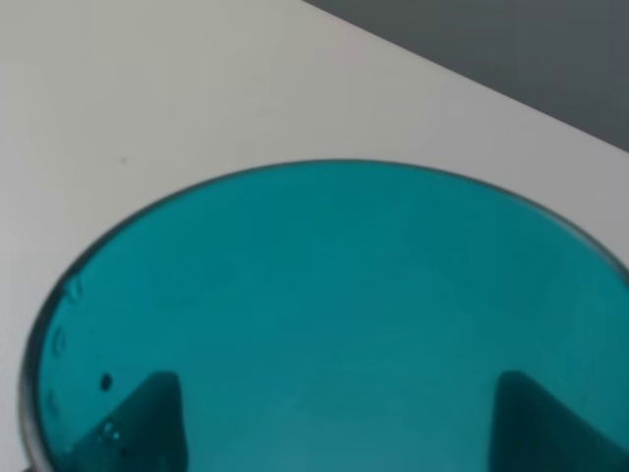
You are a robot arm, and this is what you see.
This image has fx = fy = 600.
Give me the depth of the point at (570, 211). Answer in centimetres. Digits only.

23

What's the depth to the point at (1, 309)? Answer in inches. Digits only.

7

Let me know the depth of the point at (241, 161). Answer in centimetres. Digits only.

24

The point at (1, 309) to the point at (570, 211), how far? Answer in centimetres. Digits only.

20

